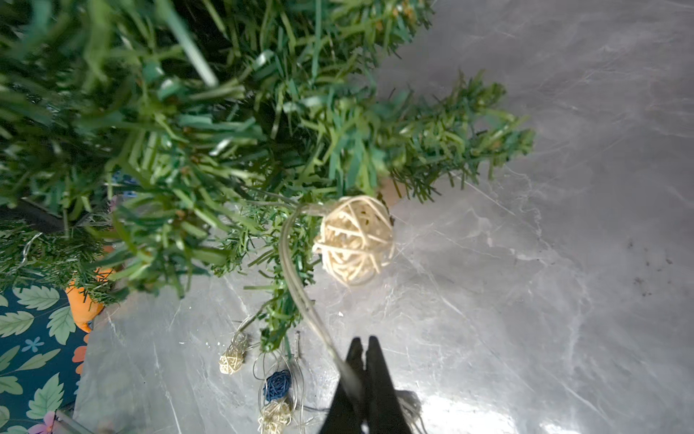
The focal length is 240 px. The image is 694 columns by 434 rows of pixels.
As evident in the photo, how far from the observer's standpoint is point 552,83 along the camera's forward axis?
0.740 ft

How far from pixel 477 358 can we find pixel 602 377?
82 millimetres

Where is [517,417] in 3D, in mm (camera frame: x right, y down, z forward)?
(126, 153, 193)

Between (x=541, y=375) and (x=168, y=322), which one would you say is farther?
(x=168, y=322)

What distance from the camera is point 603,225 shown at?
7.52 inches

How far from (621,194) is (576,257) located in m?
0.06

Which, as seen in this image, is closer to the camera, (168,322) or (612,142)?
(612,142)

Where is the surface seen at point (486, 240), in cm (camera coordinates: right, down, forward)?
(11.9, 2.6, 22.6)

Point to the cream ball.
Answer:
(355, 240)

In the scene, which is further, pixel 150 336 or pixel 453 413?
pixel 150 336

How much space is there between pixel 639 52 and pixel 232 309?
517 millimetres

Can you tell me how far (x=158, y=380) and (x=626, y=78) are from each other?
70.0 cm

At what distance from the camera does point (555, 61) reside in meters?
0.23

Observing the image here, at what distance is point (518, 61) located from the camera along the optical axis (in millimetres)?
243

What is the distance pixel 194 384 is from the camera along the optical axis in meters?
0.37

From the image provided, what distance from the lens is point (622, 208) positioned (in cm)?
18.8

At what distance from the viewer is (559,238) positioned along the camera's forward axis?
20.2cm

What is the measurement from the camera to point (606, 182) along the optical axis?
0.20m
